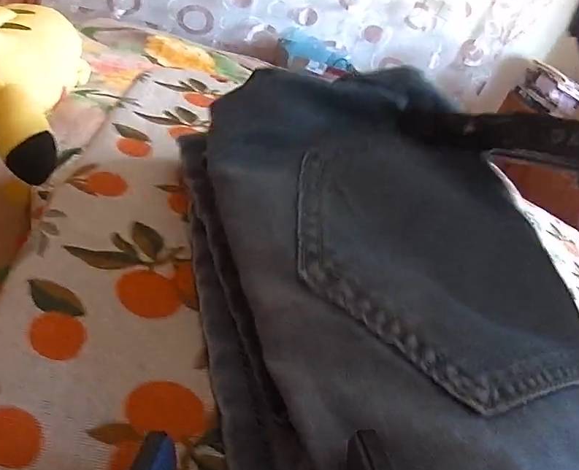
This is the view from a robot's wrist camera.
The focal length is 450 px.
is there an orange-print bedspread here
yes
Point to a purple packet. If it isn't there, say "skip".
skip
